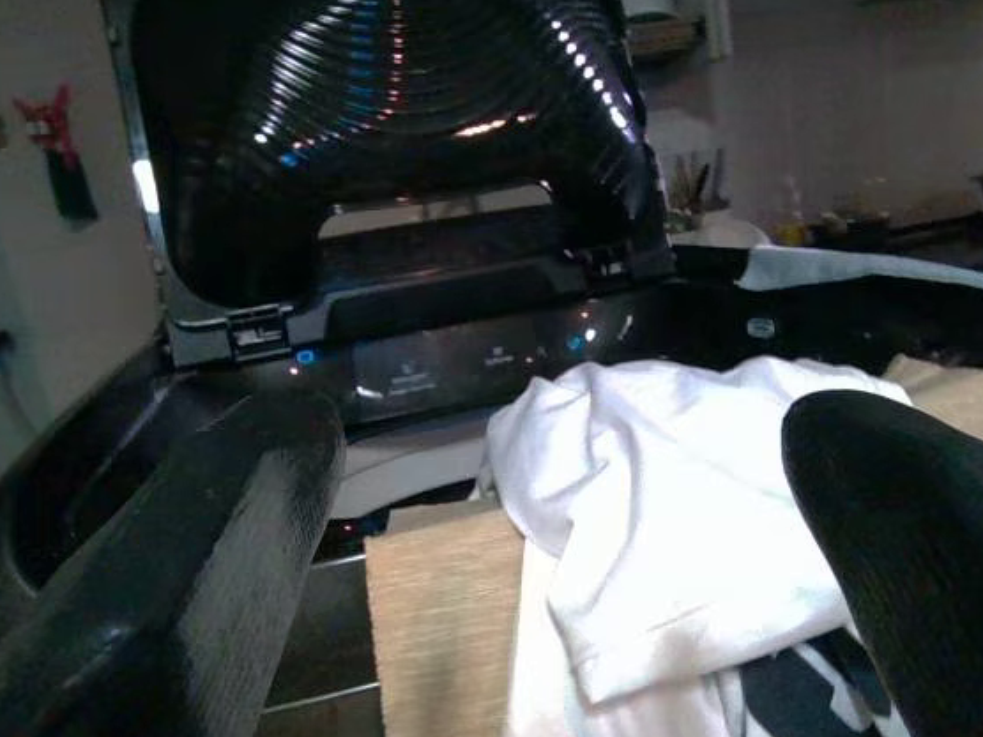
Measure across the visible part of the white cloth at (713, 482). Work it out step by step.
Actual size ≈ 12.1 cm
Endpoints: (679, 366), (764, 652)
Apparent size = √((764 − 679)² + (652 − 366)²) = 298 px
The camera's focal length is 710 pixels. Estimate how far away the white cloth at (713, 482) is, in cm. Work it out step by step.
Depth = focal length × actual size ÷ apparent size = 710 × 12.1 ÷ 298 = 28.8 cm
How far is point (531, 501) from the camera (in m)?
0.273
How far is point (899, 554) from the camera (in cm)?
7.7
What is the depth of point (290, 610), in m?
0.086
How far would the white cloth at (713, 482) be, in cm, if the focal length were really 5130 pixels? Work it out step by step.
Depth = focal length × actual size ÷ apparent size = 5130 × 12.1 ÷ 298 = 208.3 cm
